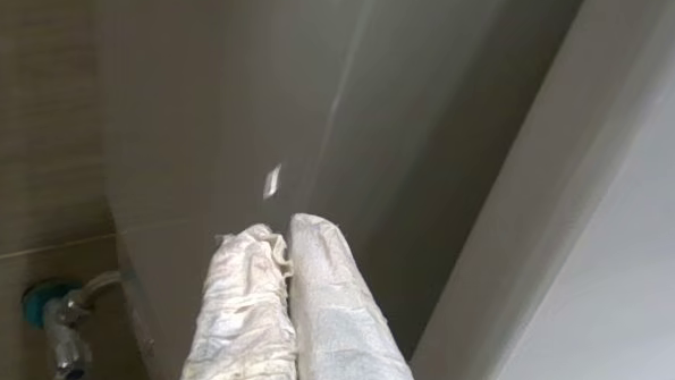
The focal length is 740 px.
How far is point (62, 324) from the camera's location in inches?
21.03

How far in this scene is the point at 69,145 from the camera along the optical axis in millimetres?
462

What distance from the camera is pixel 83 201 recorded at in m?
0.501

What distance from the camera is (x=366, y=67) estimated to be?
0.481 feet

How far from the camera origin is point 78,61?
423 millimetres

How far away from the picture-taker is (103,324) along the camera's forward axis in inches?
23.99

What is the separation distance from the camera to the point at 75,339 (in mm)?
531
